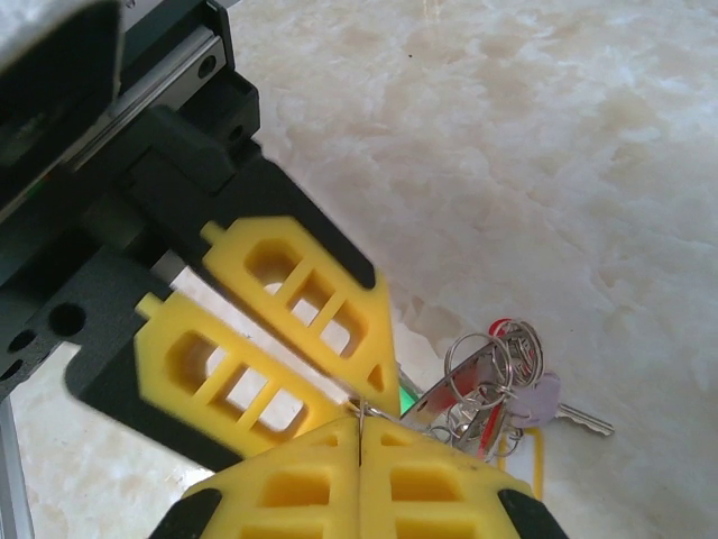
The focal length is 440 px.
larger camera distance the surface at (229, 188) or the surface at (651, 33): the surface at (651, 33)
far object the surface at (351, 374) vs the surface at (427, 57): the surface at (427, 57)
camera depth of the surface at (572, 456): 22.4 centimeters
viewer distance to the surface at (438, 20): 44.2 centimeters
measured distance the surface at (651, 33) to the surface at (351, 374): 41.7 centimeters
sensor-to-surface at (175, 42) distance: 9.8 centimeters
